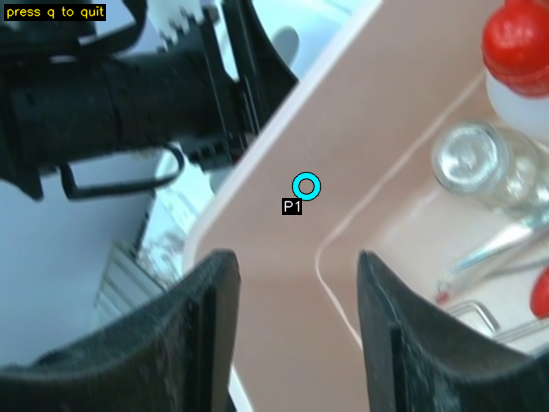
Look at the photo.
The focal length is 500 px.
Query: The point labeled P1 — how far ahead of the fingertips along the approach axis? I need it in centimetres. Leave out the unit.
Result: 11.3
